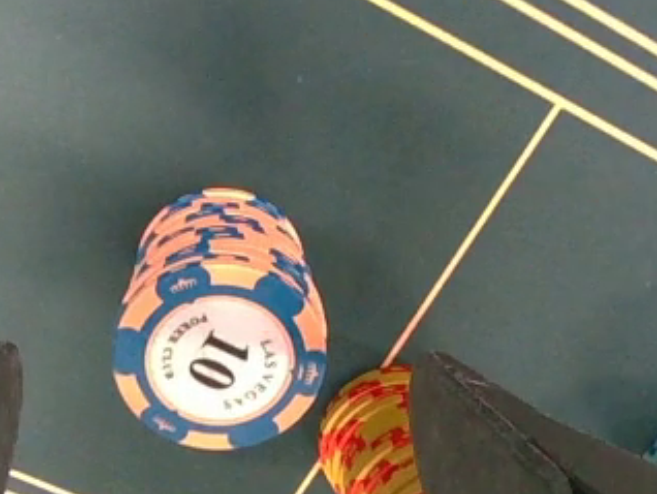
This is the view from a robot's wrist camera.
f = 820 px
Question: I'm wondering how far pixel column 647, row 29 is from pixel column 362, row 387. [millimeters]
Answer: 103

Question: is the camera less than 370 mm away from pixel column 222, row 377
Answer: yes

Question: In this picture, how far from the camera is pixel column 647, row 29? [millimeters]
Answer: 185

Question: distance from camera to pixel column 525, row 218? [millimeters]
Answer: 200

